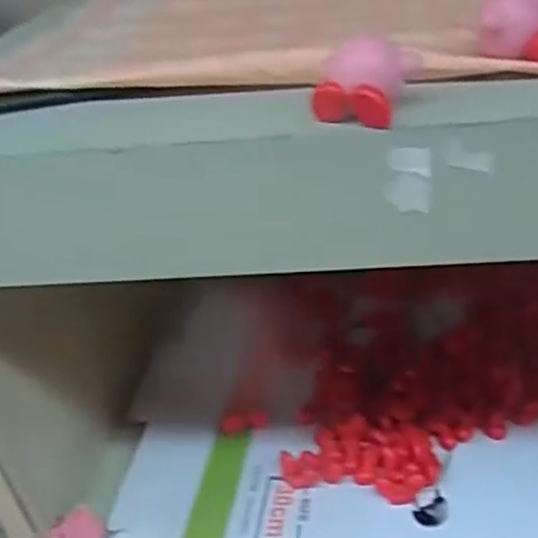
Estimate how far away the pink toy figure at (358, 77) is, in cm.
25.7
